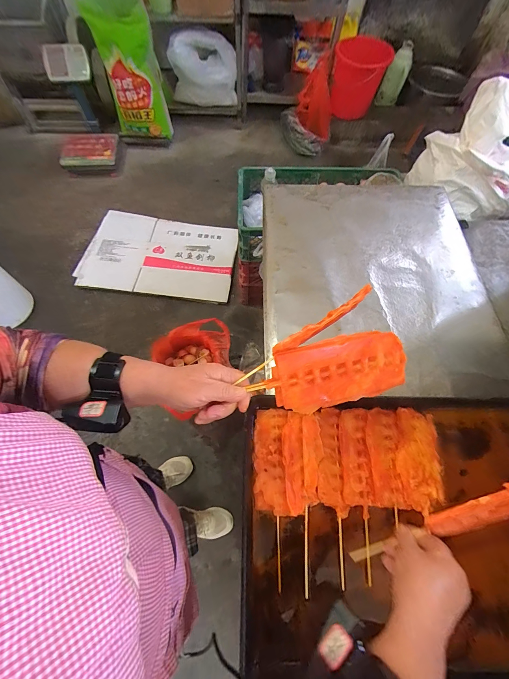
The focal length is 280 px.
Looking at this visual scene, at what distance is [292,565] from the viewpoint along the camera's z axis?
0.460 m

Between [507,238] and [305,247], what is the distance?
60.2 centimetres

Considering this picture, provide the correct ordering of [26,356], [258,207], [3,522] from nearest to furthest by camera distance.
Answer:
[3,522] < [26,356] < [258,207]

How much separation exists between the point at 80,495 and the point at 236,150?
86.70 inches

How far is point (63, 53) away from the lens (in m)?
1.321

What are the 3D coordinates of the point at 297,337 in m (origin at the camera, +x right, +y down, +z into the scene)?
(0.055, -0.003, 0.357)

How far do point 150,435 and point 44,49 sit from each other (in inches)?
73.28

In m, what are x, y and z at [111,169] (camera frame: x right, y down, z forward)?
(-0.882, -1.047, 1.721)

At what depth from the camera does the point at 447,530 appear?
1.166 ft

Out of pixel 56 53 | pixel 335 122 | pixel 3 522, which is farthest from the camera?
pixel 335 122

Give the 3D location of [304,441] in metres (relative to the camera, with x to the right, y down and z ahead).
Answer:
(0.092, 0.188, 0.514)

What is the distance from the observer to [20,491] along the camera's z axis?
0.674ft

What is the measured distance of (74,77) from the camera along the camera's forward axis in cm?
142.4

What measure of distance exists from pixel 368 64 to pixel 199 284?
171.9 cm

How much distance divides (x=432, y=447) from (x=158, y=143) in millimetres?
2239

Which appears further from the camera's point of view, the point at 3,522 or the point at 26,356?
the point at 26,356

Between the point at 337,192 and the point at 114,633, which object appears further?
the point at 337,192

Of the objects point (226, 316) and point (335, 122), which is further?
point (335, 122)

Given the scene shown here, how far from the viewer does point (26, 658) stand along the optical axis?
0.160 metres

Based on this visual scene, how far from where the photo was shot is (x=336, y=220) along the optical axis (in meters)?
0.751

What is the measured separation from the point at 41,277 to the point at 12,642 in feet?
6.106

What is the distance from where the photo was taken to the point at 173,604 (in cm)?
34.7

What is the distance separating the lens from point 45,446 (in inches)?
9.60
